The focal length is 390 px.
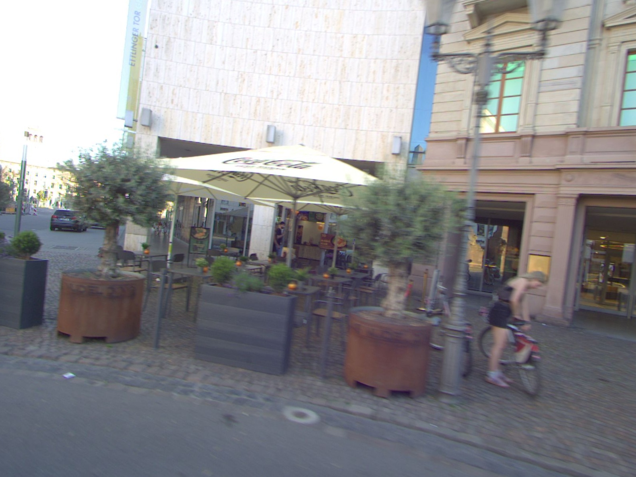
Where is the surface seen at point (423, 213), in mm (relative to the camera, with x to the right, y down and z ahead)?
(1023, -233, 3817)

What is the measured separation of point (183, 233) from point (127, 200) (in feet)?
72.1

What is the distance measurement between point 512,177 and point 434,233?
337 inches

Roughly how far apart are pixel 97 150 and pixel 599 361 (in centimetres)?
845

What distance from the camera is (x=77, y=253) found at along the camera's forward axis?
1369 cm

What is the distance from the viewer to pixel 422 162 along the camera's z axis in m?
4.05

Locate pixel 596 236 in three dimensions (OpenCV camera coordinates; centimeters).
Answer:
(1236, -9, 1732)

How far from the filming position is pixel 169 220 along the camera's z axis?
18.0 ft

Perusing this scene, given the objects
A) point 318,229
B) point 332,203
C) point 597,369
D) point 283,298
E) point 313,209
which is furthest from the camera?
point 318,229

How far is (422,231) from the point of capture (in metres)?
3.69

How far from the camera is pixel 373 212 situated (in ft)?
13.7

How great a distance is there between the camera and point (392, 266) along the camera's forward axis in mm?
4264

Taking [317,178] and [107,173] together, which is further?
[317,178]

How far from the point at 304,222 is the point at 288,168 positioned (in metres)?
21.1

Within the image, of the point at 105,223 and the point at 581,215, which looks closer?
the point at 105,223

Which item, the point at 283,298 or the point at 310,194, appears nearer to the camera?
the point at 283,298

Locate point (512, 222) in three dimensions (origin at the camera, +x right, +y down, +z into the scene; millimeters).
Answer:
(7591, -611, 15278)

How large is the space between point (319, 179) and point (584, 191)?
8.29 meters

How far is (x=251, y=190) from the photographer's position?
8.97 meters

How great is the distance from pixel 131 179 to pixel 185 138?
33.1 ft

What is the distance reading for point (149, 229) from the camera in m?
4.98

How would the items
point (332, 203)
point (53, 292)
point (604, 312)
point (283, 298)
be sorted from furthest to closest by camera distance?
point (604, 312), point (332, 203), point (53, 292), point (283, 298)

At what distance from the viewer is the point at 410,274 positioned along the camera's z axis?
4342mm
